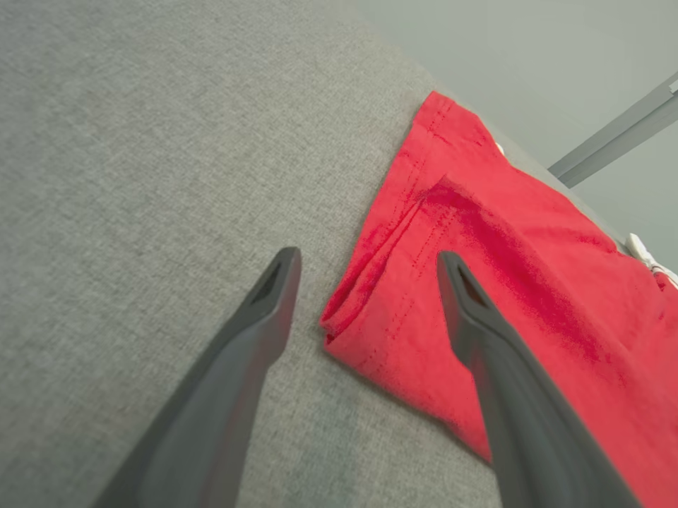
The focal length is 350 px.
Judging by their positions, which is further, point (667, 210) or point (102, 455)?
point (667, 210)

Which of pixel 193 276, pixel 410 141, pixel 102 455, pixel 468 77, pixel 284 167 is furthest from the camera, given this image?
pixel 468 77

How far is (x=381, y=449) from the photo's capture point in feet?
0.374

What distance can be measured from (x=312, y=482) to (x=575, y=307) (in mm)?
144

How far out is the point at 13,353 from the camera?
0.284ft

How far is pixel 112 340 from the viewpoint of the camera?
0.097 metres

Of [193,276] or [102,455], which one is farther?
[193,276]

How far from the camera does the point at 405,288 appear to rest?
143 mm

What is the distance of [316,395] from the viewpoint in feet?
0.371

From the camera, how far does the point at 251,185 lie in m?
0.138

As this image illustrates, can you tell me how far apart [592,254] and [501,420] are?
0.200 m

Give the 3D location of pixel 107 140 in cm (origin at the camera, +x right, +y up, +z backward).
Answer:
(-8.0, 3.9, -12.1)

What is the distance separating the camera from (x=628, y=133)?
1.689 feet

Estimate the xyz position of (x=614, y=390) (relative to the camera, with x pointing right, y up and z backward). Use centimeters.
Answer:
(13.6, -6.8, -16.1)

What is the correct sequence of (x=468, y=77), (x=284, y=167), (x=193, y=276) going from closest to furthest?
(x=193, y=276), (x=284, y=167), (x=468, y=77)

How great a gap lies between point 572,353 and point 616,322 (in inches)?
2.24

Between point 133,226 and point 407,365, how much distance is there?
0.104m

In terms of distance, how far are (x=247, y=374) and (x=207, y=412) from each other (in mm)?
11

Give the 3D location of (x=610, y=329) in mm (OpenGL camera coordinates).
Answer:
(155, -43, -187)

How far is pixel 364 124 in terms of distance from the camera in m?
0.191

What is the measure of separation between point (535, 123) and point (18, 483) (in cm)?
68.1

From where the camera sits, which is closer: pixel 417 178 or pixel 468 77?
pixel 417 178

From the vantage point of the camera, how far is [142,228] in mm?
113
